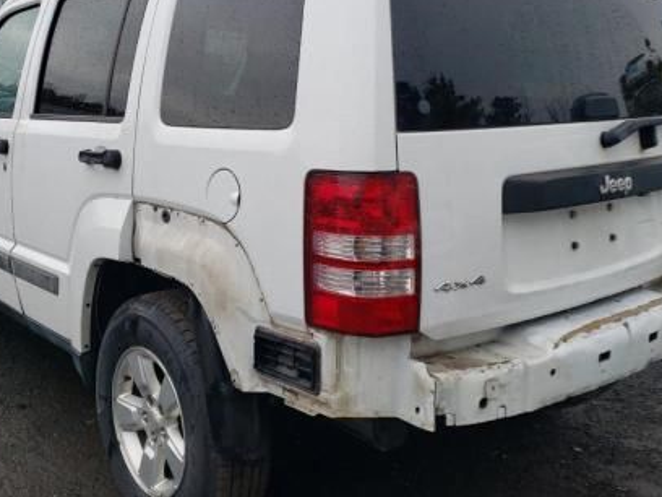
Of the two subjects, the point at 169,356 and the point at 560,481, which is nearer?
the point at 169,356

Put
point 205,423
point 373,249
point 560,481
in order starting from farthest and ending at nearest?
1. point 560,481
2. point 205,423
3. point 373,249

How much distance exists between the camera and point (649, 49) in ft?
9.80

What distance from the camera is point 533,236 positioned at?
2.51m

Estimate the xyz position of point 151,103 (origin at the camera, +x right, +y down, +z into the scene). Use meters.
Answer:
(-0.61, -0.50, 2.73)

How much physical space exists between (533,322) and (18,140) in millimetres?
2313

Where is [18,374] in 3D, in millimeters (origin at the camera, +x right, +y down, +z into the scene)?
(-1654, 665, 4264)

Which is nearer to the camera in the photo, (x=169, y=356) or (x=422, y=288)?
(x=422, y=288)

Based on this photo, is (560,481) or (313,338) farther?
(560,481)

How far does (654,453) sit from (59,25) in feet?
10.5

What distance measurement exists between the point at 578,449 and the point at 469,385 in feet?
5.44

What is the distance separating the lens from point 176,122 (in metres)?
2.63

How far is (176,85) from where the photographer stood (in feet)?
8.72

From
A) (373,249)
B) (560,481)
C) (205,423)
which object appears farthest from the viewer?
(560,481)

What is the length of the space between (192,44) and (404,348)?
1.23 meters

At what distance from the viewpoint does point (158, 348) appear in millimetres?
2671

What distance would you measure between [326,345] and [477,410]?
452 mm

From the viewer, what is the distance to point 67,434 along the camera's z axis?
11.9 feet

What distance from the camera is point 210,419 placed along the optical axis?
253cm

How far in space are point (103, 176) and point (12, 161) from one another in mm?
850

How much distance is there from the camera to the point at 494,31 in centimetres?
240

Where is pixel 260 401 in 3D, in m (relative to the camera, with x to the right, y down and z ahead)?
(-0.23, 0.49, 2.60)

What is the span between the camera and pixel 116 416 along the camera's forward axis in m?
3.02
